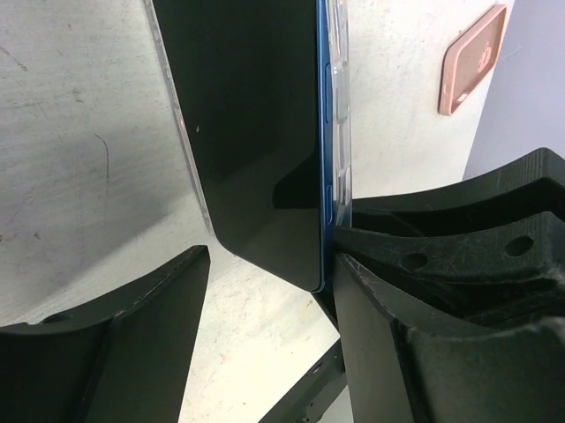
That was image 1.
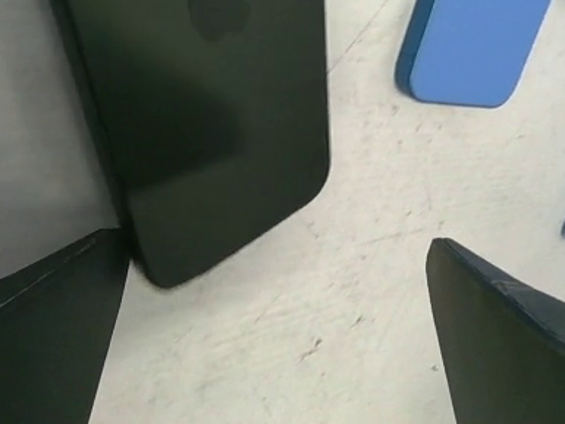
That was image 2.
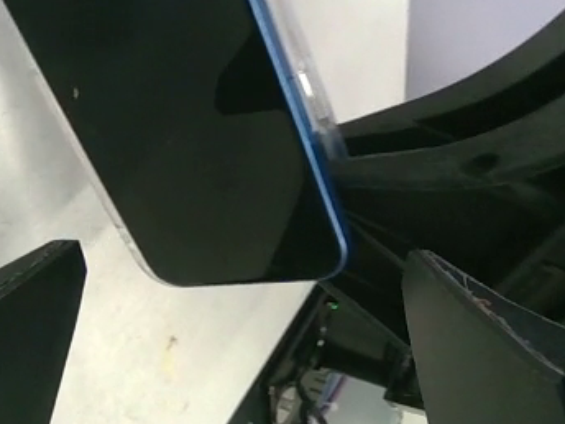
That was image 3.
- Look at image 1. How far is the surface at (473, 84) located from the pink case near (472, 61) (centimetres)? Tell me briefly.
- Estimated: 3.9 cm.
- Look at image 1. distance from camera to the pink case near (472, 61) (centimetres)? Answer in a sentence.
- The camera is 38.8 cm from the pink case near (472, 61).
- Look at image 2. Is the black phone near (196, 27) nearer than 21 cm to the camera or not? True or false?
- true
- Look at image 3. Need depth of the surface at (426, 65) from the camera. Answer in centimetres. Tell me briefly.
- Somewhere near 69.9 cm.
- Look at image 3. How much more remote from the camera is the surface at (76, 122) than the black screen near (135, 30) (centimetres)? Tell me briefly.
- 2.5 cm farther.
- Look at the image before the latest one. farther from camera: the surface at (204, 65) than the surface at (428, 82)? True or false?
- false
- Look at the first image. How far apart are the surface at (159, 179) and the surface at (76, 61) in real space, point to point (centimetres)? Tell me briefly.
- Approximately 5.6 cm.
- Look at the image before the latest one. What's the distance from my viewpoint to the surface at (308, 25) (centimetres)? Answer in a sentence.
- The depth is 15.3 cm.
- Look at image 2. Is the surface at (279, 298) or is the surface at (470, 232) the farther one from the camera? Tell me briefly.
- The surface at (470, 232), I'd say.
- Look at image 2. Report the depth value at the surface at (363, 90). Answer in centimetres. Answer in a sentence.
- Its depth is about 19.0 cm.
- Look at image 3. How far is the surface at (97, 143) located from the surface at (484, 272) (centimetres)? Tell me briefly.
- approx 11.4 cm
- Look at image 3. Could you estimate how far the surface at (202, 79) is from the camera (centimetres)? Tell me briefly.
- Close to 16.1 cm.
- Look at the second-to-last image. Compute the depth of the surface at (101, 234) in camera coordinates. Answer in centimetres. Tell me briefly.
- 14.2 cm or so.
